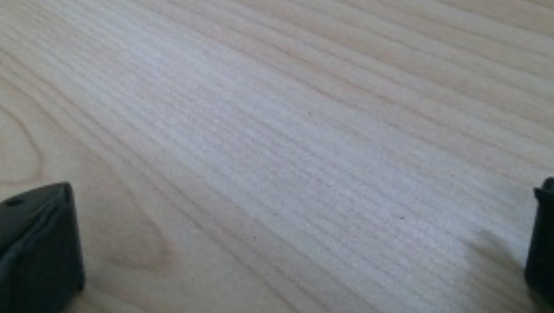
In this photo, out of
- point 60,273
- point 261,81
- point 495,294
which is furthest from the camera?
point 261,81

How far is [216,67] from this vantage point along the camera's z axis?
12.2cm

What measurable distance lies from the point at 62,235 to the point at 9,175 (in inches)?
1.66

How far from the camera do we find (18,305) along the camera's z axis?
0.06 metres

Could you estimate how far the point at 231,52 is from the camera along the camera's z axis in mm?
124

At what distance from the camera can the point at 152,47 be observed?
124 mm

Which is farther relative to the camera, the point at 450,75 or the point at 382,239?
the point at 450,75

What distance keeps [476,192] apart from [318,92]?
44mm

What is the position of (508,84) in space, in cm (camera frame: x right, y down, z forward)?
(6.0, -1.9, 12.1)

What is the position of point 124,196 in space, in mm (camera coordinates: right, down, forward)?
(-35, 9, 105)

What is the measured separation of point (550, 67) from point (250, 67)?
7.9 cm

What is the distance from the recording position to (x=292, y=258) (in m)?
0.10

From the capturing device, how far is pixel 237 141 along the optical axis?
0.367 feet

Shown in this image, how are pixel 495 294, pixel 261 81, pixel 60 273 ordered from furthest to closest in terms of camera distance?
pixel 261 81 > pixel 495 294 > pixel 60 273

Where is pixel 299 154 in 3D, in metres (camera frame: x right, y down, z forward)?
(0.005, 0.000, 0.111)

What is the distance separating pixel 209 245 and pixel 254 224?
1.1 cm

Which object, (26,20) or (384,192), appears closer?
(384,192)

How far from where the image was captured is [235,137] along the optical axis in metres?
0.11

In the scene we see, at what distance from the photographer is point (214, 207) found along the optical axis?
4.10 inches

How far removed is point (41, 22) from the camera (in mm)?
127

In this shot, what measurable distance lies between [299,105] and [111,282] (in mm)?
60

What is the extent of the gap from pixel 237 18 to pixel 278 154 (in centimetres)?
4.4

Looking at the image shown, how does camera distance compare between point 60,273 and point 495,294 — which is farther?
point 495,294
